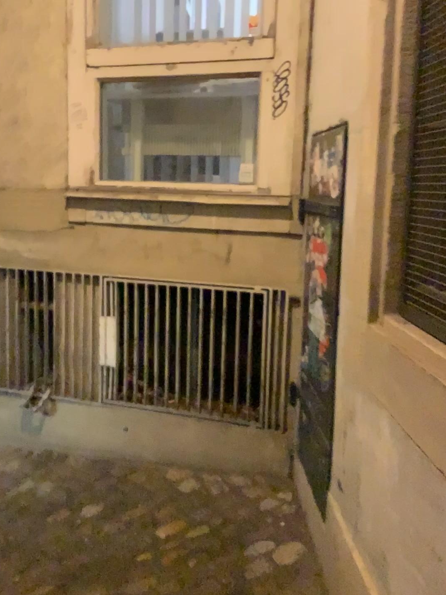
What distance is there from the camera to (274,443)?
2819 millimetres

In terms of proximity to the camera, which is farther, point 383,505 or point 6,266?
point 6,266

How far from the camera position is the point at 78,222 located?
2962 mm

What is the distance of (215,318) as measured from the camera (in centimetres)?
290

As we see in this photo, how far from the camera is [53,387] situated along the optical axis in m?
3.16

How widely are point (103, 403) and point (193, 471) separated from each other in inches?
21.3

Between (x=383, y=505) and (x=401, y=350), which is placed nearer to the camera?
(x=401, y=350)

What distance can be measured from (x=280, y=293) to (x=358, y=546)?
1.14 meters

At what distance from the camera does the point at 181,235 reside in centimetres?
280

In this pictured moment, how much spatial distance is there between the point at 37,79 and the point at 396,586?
97.5 inches

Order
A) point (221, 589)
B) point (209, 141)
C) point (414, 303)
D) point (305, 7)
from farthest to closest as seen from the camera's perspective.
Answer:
1. point (209, 141)
2. point (305, 7)
3. point (221, 589)
4. point (414, 303)

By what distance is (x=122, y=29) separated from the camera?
3014 mm

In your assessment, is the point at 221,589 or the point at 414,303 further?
the point at 221,589

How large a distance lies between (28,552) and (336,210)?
1576mm

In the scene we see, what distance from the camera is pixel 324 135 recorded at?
2.39 m

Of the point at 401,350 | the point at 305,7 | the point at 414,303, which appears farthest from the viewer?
the point at 305,7

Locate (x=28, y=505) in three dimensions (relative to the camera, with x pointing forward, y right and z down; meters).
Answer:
(2.66, -0.78, 0.83)

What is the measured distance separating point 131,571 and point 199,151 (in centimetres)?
168

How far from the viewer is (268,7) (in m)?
2.53

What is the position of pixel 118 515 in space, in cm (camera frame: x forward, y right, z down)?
(257, -40, 83)

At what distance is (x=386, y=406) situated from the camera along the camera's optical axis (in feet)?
5.09

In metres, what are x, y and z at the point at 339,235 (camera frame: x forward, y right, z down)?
(2.00, 0.35, -0.19)

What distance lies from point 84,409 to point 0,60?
1.65m
